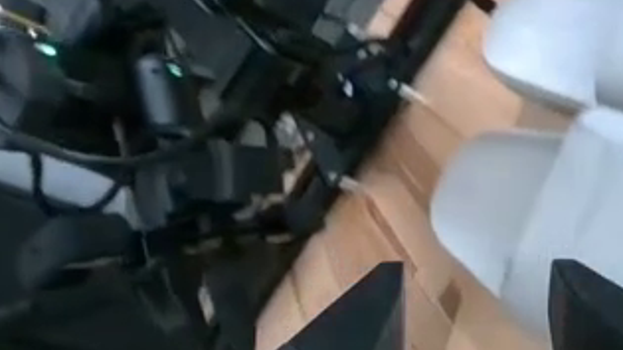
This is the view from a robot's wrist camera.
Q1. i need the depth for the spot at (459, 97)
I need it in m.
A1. 0.537 m or so.

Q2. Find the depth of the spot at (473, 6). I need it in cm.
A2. 58.1 cm or so.

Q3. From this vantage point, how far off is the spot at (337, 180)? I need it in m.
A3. I'd say 0.630 m.

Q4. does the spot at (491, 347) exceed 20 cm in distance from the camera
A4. Yes.

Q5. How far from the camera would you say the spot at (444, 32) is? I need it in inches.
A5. It's 23.9 in away.

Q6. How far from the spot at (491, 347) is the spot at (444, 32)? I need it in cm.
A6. I'd say 36.9 cm.

